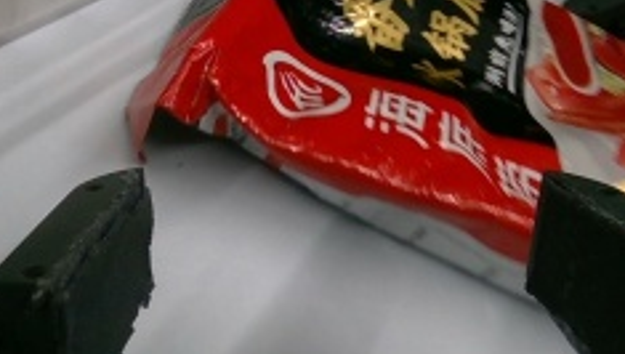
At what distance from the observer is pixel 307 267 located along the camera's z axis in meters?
0.149

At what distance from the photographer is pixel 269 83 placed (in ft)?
0.483

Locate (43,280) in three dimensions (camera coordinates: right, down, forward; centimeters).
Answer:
(-3.0, 1.2, 6.4)

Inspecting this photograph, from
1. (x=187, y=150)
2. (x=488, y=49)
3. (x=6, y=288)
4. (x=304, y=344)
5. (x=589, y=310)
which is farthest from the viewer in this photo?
(x=488, y=49)

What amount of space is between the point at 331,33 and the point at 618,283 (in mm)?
110

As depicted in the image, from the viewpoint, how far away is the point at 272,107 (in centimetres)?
14.4

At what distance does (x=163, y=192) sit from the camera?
14.6 cm

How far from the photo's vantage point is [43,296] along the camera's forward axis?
6.3 cm

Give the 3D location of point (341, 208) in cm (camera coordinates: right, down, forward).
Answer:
(0.8, 0.9, 16.5)

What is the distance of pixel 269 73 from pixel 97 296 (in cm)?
8.9

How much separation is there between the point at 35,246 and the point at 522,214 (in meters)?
0.113

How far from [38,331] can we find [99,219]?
0.060 feet

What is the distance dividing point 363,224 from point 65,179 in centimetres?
8.0

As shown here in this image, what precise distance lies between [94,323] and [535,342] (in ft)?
0.429

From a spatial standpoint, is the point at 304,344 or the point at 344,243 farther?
the point at 344,243

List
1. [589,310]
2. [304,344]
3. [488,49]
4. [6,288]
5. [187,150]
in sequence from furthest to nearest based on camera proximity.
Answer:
[488,49], [187,150], [304,344], [589,310], [6,288]

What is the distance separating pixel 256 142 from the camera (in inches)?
5.53

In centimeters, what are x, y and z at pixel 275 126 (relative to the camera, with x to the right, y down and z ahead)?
(-0.9, -1.2, 14.0)

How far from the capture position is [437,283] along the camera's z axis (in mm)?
163

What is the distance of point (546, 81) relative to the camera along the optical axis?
7.62 inches

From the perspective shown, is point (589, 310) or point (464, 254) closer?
point (589, 310)

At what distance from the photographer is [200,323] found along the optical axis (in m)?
0.129

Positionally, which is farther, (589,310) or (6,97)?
(6,97)
